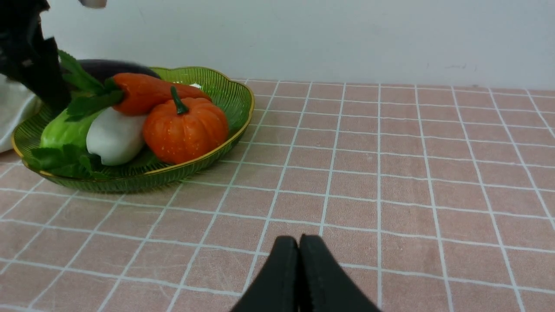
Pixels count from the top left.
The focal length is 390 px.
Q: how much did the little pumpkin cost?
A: can't tell from the photo
Q: Would you say the point at (x=480, y=94) lies more than 0.3 m from where the camera is?
A: yes
Q: Where along the depth axis is the point at (x=228, y=126), counting from the camera (m)? A rough figure will do. Number only.
A: 0.42
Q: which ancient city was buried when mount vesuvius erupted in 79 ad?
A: pompeii, along with herculaneum
Q: Is the plate seen at (x=225, y=93) or the point at (x=249, y=269) the nearer one?
A: point at (x=249, y=269)
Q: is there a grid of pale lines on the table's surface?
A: yes, pale lines cross the whole tabletop.
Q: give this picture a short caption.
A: a bowl of colorful vegetables on a table
